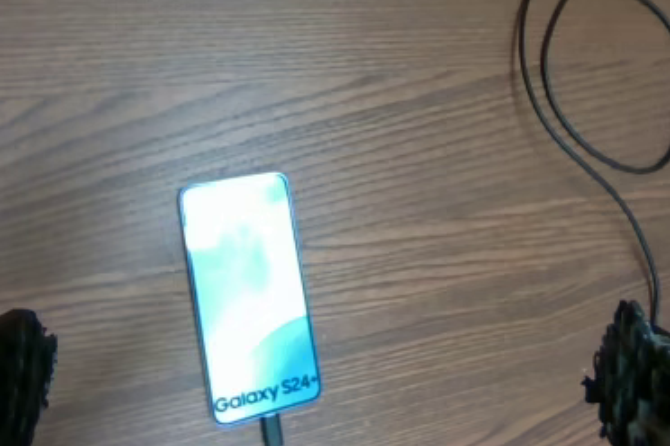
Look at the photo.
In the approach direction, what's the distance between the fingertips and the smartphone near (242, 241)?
259 millimeters
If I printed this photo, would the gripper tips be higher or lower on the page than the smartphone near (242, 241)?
Lower
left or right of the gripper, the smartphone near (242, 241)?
Left
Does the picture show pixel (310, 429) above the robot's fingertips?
No
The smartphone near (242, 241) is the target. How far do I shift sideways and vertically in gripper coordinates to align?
62 millimeters to the left, 169 millimeters down
